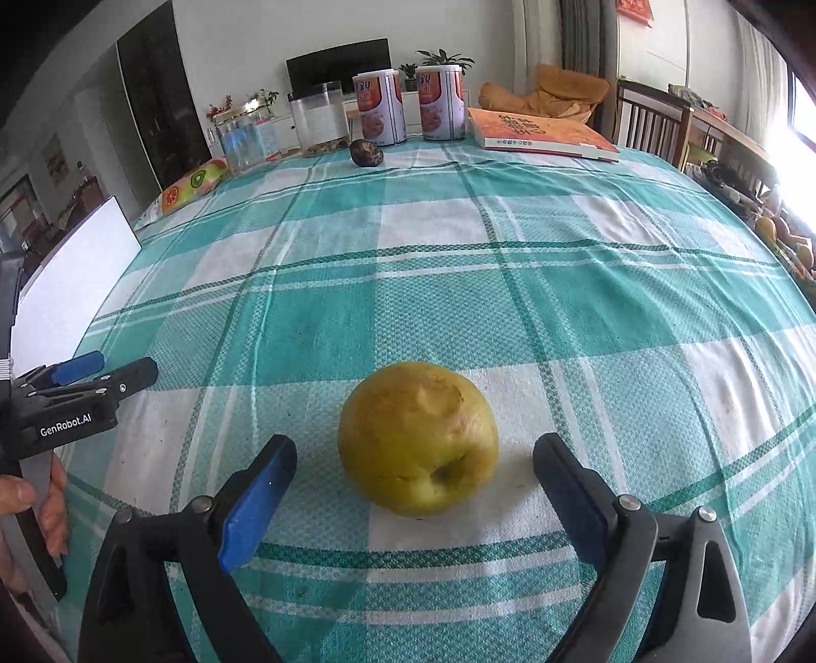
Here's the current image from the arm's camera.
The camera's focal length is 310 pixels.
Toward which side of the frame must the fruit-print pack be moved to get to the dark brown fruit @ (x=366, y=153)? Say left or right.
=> right
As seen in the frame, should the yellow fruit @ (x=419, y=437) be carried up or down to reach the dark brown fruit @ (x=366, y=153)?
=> up
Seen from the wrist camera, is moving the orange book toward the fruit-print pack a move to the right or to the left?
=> left
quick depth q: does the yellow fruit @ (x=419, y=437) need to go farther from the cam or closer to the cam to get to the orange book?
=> farther
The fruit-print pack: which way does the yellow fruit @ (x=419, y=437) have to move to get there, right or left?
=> left
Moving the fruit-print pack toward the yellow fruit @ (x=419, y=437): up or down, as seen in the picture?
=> down
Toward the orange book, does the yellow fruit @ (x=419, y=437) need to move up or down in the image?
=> up
